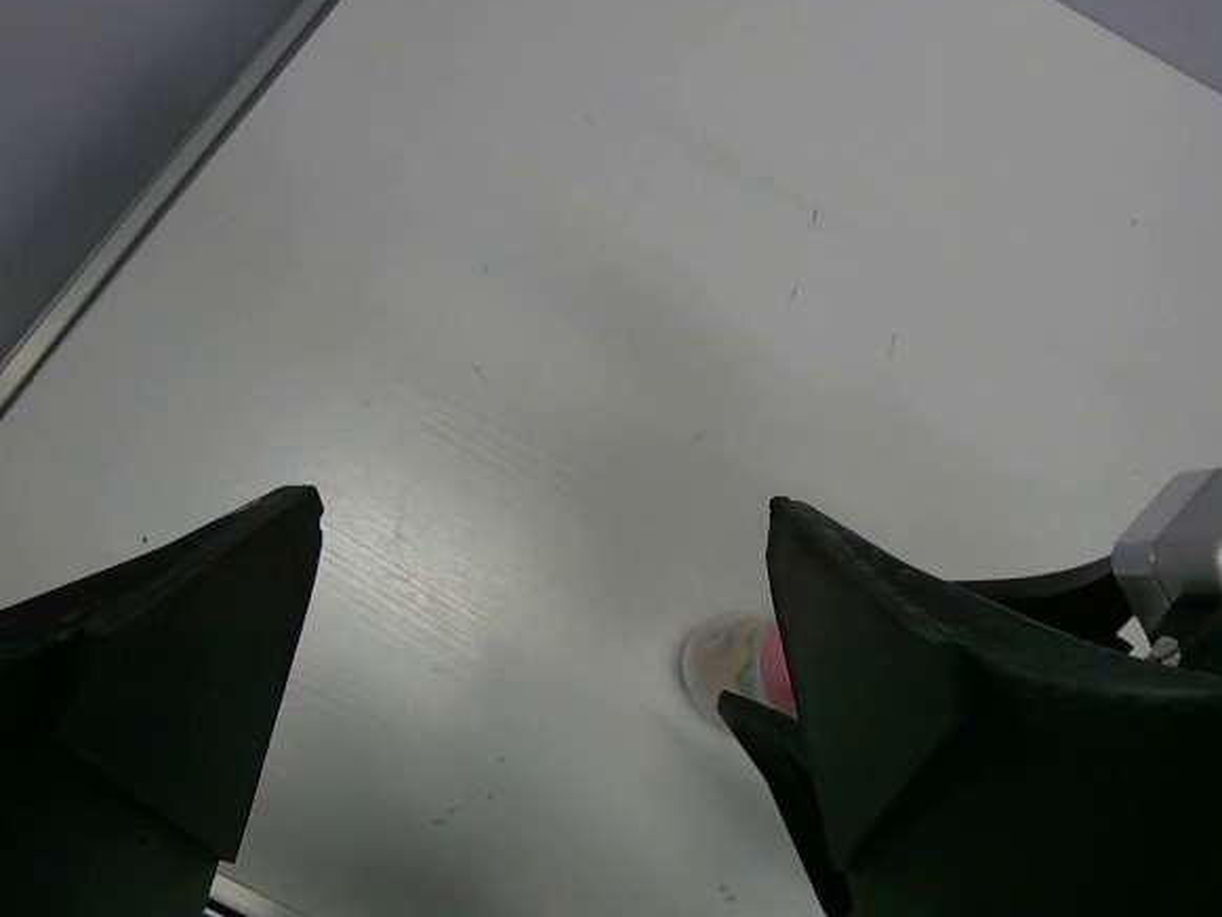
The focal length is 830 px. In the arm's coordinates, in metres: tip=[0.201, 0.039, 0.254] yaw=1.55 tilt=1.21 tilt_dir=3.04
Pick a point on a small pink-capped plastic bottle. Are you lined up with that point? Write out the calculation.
Small pink-capped plastic bottle: pixel (732, 653)
Where the gripper would land, going straight down: (450, 622)
Offset right in the picture ≈ 0.108 m
Offset up in the picture ≈ -0.015 m
Picture right, in the arm's axes = (cos(yaw), sin(yaw)) = (cos(1.55), sin(1.55)) = (0.021, 1.000)
Picture up, in the arm's axes = (-sin(yaw), cos(yaw)) = (-1.000, 0.021)
Move = offset right · picture right + offset up · picture up = 0.108 · (0.021, 1.000) + (-0.015) · (-1.000, 0.021) = (0.017, 0.108) m
Target = tip + move = (0.201, 0.039) + (0.017, 0.108) = (0.218, 0.147) m
Distance to move = √(0.017² + 0.108²) = 0.109 m
Lined up (within 0.02 m)? 0.109 ≥ 0.02, so no
